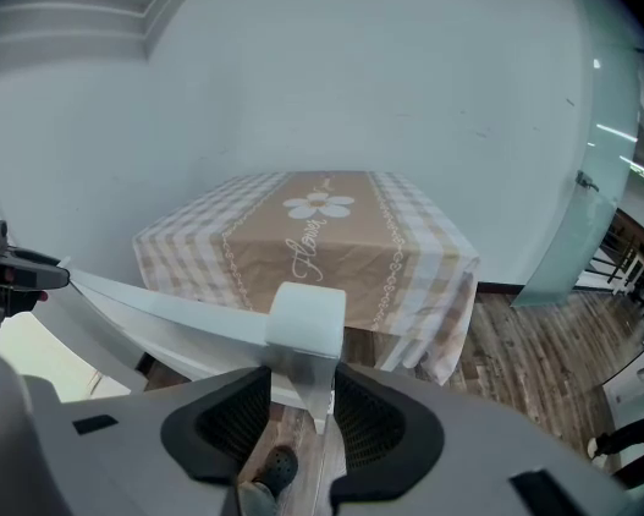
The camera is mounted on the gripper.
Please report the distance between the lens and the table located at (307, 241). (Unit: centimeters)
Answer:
Somewhere near 30.7 centimeters.
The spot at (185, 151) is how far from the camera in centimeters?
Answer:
Its depth is about 82.0 centimeters.
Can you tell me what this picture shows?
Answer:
A wide-angle view past dark gripper jaws shows a table with a brown and white checked flower tablecloth against a pale wall, with a glass door to the right.
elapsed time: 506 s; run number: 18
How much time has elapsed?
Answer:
506 s
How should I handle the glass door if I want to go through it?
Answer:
Use the handle and move it gently, since glass can crack if it is knocked.
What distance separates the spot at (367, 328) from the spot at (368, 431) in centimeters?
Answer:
I'd say 36.7 centimeters.
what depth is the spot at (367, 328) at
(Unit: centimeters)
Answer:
Depth: 41.4 centimeters.
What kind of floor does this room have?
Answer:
Wood-look planks
